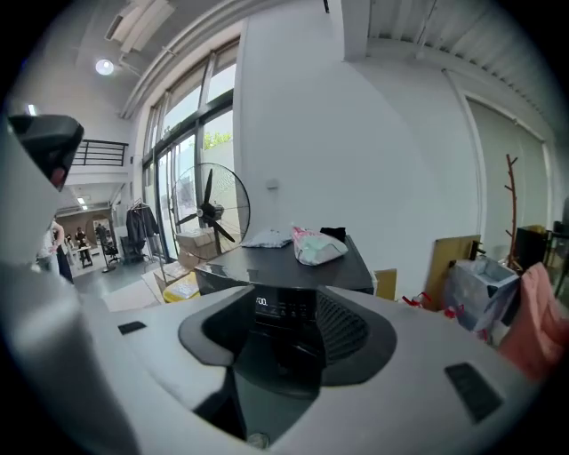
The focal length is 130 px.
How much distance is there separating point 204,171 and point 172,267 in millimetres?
1491

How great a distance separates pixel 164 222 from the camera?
8.538ft

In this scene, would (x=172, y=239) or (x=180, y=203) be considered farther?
(x=172, y=239)

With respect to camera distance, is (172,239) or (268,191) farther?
(172,239)

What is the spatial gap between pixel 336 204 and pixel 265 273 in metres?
0.866

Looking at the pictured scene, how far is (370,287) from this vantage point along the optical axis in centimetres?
28.1

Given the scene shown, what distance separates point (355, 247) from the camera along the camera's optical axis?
57.0 centimetres

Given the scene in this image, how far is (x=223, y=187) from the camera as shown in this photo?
1.281 meters

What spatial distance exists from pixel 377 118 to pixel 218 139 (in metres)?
2.075

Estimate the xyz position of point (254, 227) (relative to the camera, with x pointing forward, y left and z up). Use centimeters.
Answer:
(134.6, 31.3, -2.6)

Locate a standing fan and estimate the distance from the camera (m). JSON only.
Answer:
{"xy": [211, 214], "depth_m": 1.070}

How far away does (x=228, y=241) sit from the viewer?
1.234m

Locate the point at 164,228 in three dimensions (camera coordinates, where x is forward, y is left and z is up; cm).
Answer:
(262.9, 293.0, -10.5)

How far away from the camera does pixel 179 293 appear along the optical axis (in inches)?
30.67

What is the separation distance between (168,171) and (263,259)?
3.253m

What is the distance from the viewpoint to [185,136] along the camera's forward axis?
197.7cm

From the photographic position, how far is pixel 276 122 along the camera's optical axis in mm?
1079

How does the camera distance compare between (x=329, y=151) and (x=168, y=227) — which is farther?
(x=168, y=227)
